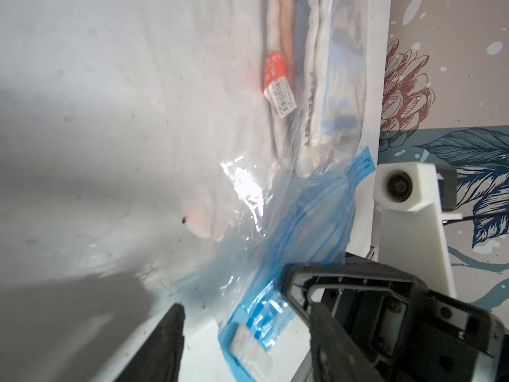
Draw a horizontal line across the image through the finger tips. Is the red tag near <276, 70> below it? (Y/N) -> N.
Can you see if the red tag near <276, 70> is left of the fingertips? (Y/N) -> N.
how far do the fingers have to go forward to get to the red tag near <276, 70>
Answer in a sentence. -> Only counting the approach direction, the red tag near <276, 70> is forward of the fingertip plane by 9.4 cm.
